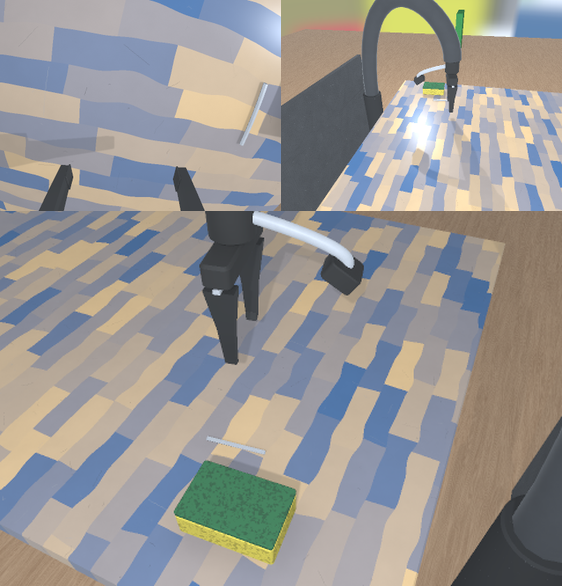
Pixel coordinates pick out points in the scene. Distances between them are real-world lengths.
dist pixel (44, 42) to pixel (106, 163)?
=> About 0.147m
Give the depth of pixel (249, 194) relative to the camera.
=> About 0.265m
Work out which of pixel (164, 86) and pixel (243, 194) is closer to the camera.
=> Pixel (164, 86)
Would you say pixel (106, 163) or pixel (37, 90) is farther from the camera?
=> Pixel (106, 163)
